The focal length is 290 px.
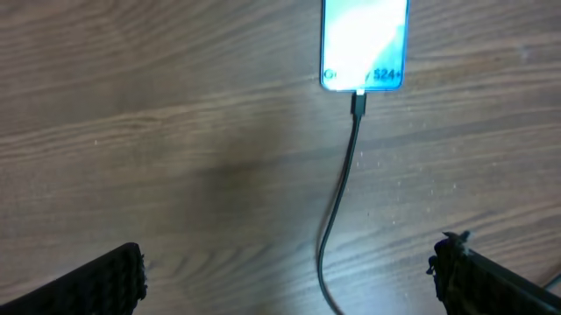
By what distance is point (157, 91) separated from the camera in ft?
0.933

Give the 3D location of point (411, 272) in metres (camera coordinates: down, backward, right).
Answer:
(0.121, -0.300, 0.138)

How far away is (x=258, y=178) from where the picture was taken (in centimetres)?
29.3

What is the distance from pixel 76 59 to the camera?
28.4 centimetres

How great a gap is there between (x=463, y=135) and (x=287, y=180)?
0.177 m

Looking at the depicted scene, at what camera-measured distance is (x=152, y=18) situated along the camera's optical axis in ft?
0.899

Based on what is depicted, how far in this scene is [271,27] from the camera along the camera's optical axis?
0.269 m

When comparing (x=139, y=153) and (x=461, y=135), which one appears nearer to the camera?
(x=461, y=135)

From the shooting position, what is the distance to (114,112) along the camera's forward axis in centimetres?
29.0

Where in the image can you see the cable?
(341, 192)

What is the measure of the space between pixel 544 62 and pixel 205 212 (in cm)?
35.6

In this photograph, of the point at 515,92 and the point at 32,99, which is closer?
the point at 515,92

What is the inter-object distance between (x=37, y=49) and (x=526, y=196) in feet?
1.679

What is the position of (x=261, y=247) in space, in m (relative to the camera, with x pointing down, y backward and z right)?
(0.095, -0.304, -0.021)

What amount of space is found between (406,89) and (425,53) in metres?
0.036

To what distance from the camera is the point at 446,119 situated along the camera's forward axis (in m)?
0.273

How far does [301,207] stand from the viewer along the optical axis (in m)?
0.295
